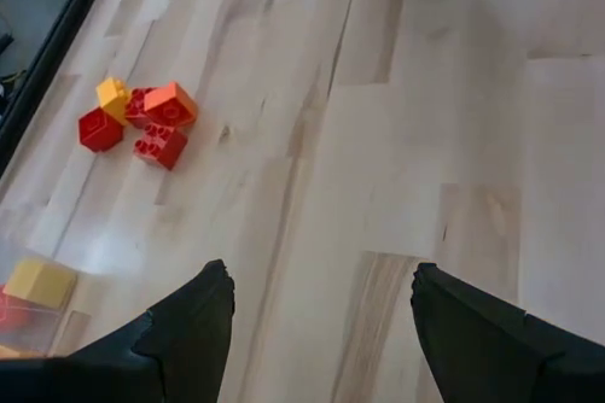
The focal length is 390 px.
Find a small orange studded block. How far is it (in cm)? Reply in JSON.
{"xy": [170, 105], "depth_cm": 32.9}
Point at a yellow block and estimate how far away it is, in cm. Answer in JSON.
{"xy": [41, 281], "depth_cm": 29.8}
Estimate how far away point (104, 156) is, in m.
0.373
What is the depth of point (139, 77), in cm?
40.3
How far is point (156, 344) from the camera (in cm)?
6.2
